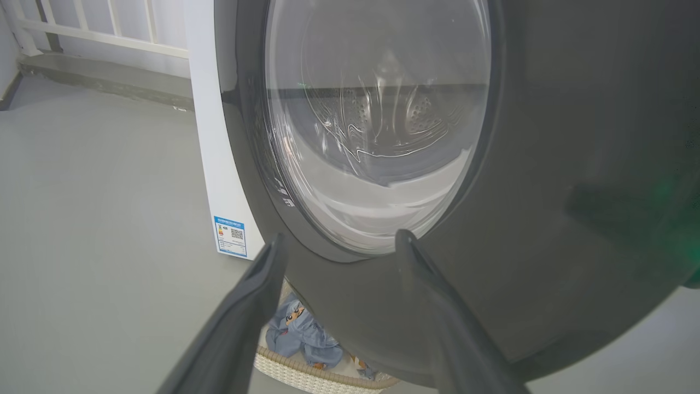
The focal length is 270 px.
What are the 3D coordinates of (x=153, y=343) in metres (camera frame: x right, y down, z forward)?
(-0.338, 0.266, 0.454)

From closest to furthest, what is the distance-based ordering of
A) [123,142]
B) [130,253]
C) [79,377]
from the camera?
[79,377]
[130,253]
[123,142]

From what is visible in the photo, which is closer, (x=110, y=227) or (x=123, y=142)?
(x=110, y=227)

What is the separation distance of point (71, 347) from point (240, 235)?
32.1 cm

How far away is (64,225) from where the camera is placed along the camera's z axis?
606 millimetres

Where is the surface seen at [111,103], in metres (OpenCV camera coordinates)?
(-1.030, -0.373, 1.132)

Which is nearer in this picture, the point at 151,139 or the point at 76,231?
the point at 76,231

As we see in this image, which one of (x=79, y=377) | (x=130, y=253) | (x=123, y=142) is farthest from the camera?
(x=123, y=142)

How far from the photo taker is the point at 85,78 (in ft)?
3.770

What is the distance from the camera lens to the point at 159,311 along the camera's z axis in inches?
19.61

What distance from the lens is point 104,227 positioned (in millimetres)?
623

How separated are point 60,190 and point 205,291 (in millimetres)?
542

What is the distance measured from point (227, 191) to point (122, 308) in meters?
0.295

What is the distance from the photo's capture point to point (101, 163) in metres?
0.813

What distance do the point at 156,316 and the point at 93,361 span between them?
0.346ft

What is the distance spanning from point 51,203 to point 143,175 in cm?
21.8

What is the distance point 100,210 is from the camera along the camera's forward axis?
662 millimetres

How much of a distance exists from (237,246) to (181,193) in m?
0.321

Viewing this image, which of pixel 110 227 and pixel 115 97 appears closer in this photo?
pixel 110 227

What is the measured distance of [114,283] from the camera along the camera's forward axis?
1.712ft

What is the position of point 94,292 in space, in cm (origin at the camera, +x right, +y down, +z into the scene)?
(-49.0, 19.8, 49.9)

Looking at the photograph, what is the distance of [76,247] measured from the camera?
56.7 centimetres

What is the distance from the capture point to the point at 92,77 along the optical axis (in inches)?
44.59
